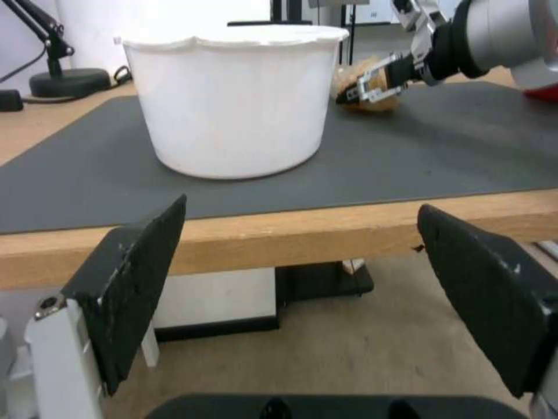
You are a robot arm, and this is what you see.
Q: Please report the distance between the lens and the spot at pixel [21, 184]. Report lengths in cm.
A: 28.0
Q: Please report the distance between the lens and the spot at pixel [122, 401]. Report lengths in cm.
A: 95.4
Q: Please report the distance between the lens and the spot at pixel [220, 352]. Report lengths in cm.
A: 107.8
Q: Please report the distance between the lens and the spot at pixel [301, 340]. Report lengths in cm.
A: 110.8
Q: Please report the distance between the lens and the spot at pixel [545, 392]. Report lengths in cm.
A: 6.8
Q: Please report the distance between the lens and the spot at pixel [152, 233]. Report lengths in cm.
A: 10.3
